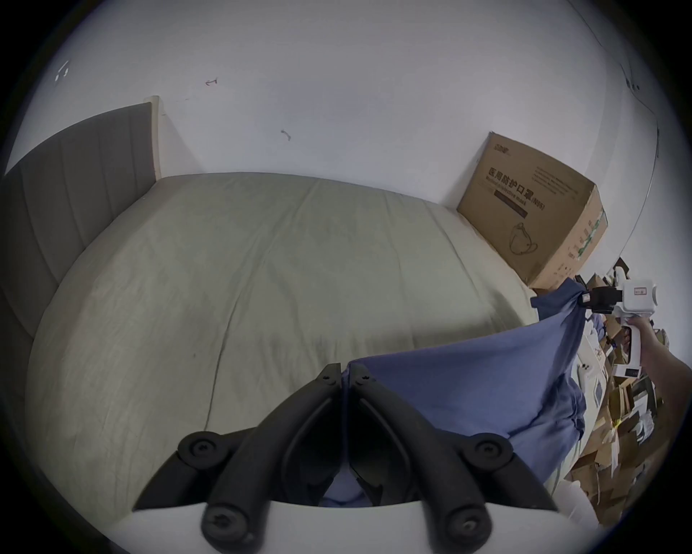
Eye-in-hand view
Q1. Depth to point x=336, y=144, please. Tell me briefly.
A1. The distance between the lens and point x=336, y=144 is 706 millimeters.

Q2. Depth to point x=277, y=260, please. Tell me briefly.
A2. The distance between the lens and point x=277, y=260 is 365 millimeters.

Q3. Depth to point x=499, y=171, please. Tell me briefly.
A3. The distance between the lens and point x=499, y=171 is 693 millimeters.

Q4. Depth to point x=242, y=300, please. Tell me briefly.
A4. The distance between the lens and point x=242, y=300 is 283 millimeters.

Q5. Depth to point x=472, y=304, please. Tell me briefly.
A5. The distance between the lens and point x=472, y=304 is 405 millimeters.

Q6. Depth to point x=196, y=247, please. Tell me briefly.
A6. The distance between the lens and point x=196, y=247 is 338 millimeters.

